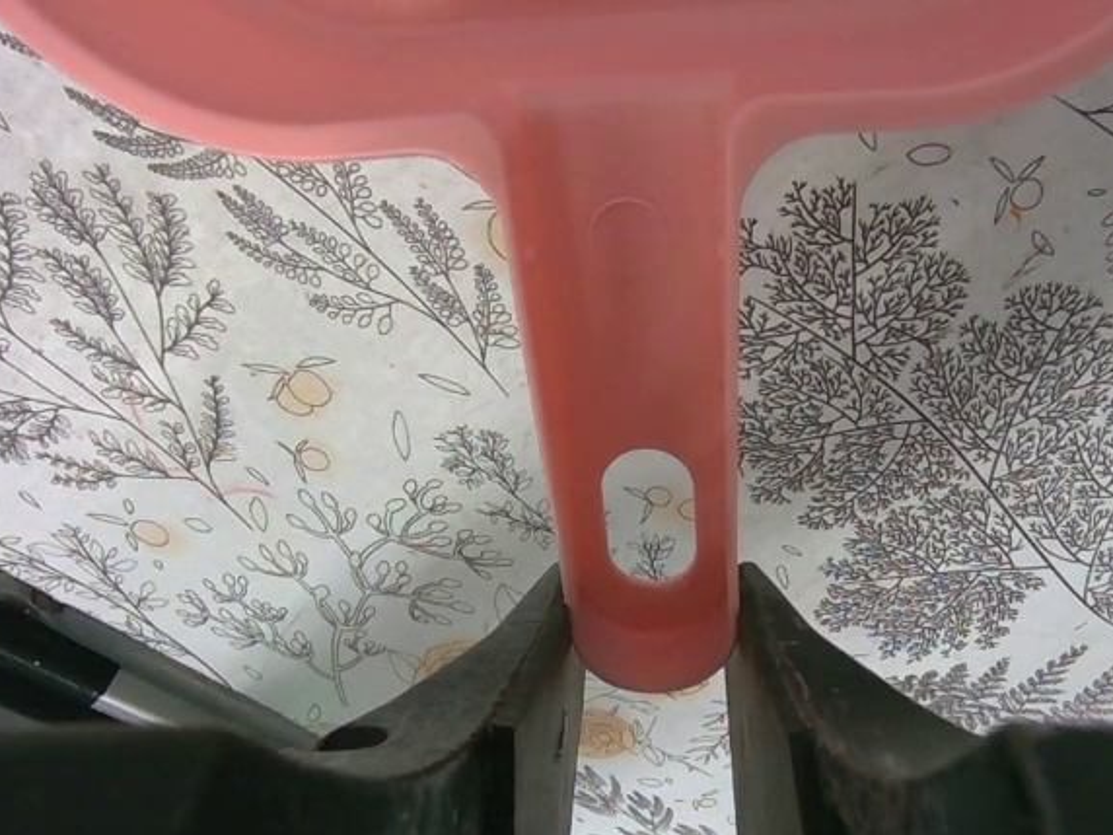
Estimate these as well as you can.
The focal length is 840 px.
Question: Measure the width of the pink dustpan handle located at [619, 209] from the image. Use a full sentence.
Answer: The pink dustpan handle located at [619, 209] is roughly 2.5 cm across.

